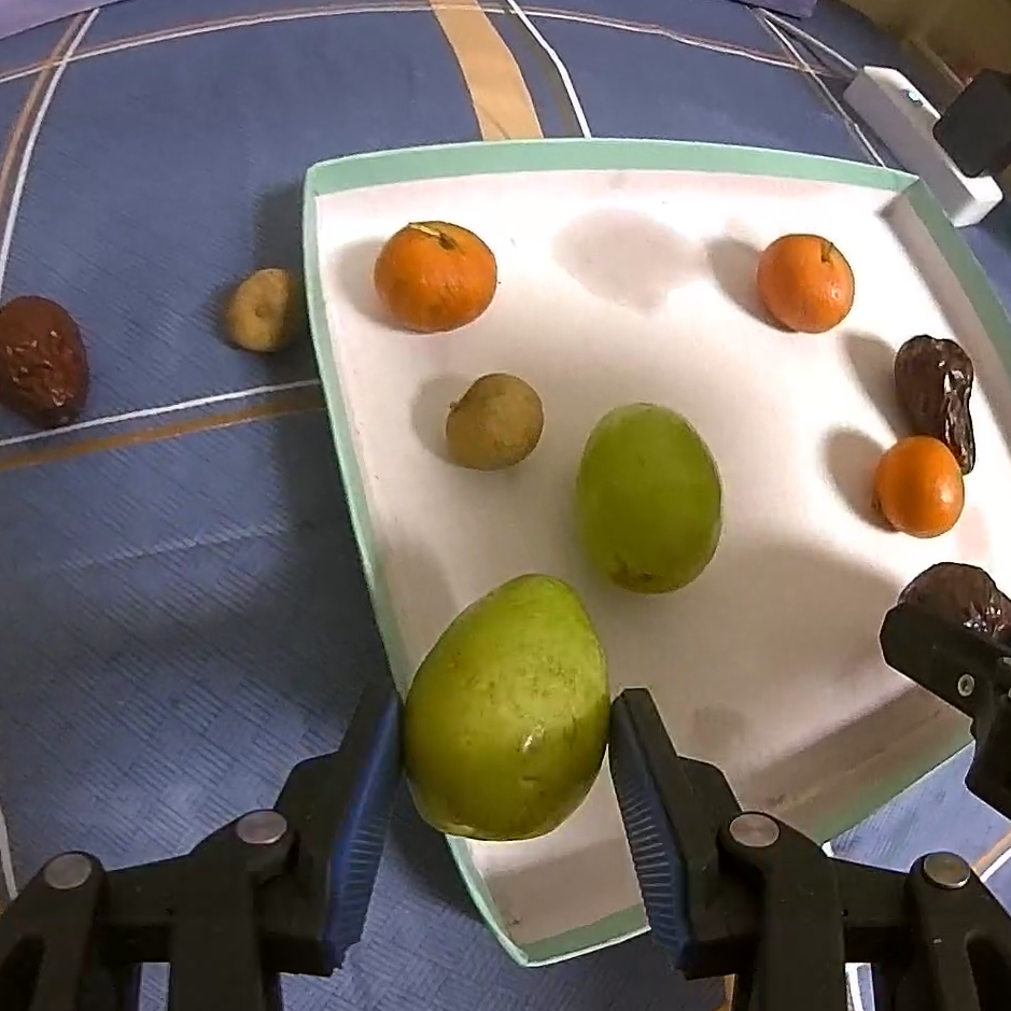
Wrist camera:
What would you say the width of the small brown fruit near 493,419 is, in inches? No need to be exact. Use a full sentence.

For the small brown fruit near 493,419, the width is 1 inch.

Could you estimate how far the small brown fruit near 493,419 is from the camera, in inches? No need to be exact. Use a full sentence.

From where the picture was taken, the small brown fruit near 493,419 is about 7 inches away.

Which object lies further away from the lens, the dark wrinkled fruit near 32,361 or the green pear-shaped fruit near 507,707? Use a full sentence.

Given the dark wrinkled fruit near 32,361 and the green pear-shaped fruit near 507,707, the farther one from the lens is the dark wrinkled fruit.

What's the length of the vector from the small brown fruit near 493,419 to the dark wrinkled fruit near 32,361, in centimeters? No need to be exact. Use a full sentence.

The dark wrinkled fruit near 32,361 lies at a distance from the small brown fruit near 493,419 of about 14 centimeters.

